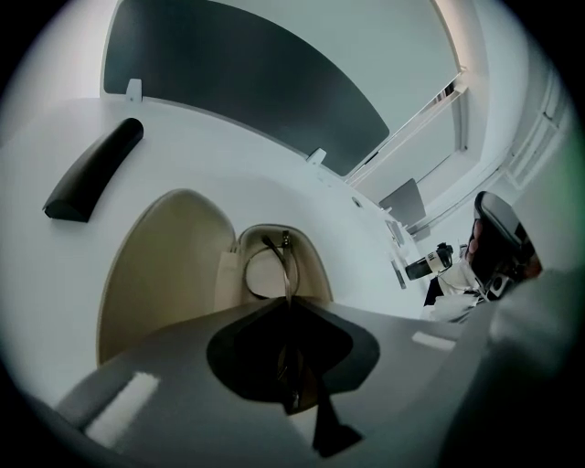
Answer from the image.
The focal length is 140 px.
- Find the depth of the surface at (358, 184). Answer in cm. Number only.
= 91.5
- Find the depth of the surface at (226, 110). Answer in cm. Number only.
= 24.3
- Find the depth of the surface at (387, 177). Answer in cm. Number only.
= 87.5
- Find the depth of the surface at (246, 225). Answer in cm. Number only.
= 16.1
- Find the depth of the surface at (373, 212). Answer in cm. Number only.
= 57.0
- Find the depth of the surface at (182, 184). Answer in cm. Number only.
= 13.5
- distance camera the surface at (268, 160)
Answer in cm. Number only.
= 27.2
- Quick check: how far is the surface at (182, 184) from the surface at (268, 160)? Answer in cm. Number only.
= 18.7
